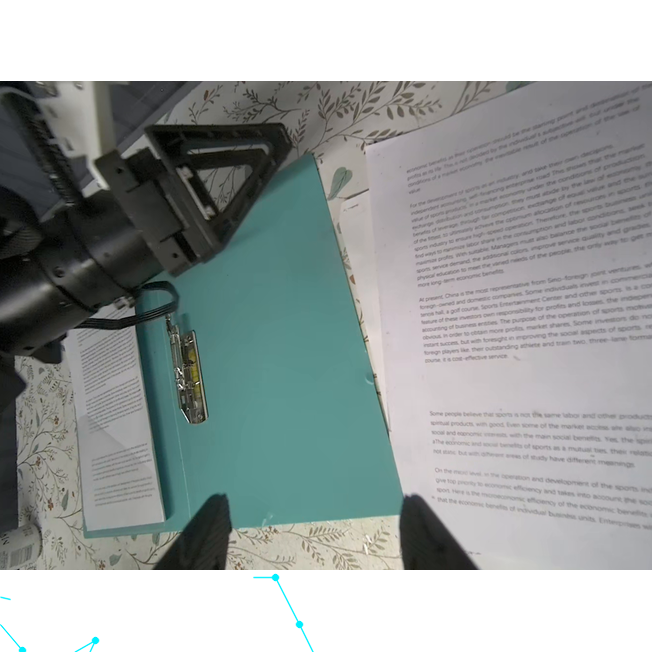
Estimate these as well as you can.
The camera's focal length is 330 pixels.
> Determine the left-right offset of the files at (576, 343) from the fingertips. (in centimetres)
17 cm right
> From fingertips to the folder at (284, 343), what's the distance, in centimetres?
23 cm
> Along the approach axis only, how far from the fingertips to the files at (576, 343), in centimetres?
12 cm
